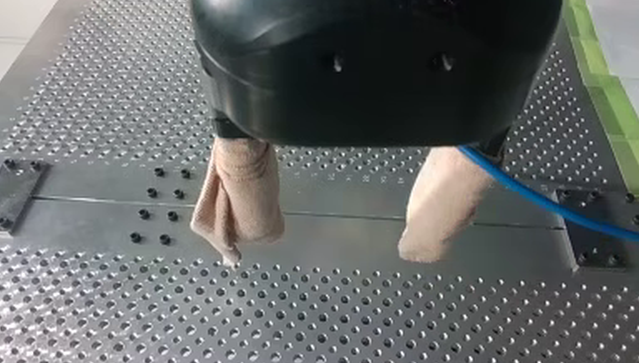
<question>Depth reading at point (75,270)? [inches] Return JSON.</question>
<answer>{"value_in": 19.6}</answer>
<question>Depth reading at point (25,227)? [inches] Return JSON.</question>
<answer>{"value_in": 20.8}</answer>
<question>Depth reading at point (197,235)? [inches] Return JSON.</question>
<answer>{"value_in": 20.7}</answer>
